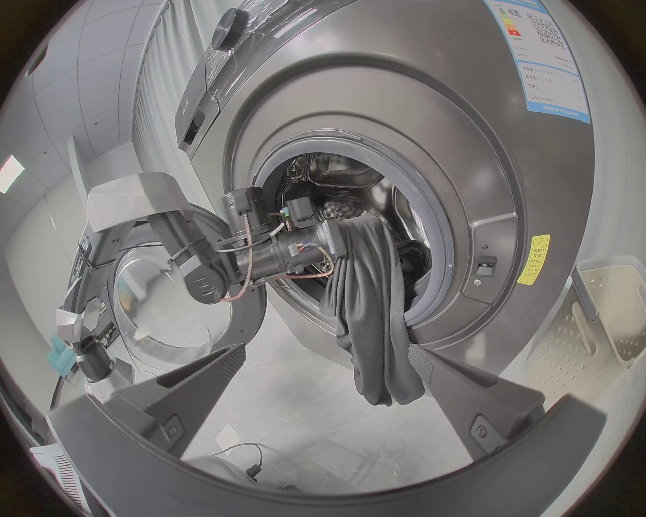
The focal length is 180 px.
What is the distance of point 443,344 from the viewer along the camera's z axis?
0.217m

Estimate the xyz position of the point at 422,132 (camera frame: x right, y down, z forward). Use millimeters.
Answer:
(77, -97, 106)

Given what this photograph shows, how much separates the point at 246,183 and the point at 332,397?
61.3cm

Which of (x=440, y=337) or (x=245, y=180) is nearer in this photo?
(x=440, y=337)

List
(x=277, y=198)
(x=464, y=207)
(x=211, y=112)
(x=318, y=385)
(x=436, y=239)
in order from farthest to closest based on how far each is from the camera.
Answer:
(x=318, y=385) → (x=277, y=198) → (x=211, y=112) → (x=436, y=239) → (x=464, y=207)

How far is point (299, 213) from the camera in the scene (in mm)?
223

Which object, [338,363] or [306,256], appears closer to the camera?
[306,256]

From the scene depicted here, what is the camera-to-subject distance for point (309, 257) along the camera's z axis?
0.230 metres

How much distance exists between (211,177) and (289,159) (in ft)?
0.723

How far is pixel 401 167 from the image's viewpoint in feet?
0.425

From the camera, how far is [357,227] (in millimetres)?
247

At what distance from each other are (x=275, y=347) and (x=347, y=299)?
0.617 metres

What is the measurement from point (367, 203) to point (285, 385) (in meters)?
0.664

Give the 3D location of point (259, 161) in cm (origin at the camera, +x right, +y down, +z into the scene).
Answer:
(-8.8, -13.4, 21.5)

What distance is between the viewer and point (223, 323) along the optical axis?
0.377 metres

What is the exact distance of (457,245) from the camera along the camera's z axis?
0.140 m

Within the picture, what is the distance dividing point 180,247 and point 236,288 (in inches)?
7.18

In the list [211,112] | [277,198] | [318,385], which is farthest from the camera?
[318,385]

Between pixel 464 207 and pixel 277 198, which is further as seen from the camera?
pixel 277 198

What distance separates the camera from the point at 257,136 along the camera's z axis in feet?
0.626

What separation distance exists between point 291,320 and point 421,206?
471mm

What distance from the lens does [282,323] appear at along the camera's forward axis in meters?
0.812

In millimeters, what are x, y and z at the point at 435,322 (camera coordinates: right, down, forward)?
(157, 90, 210)
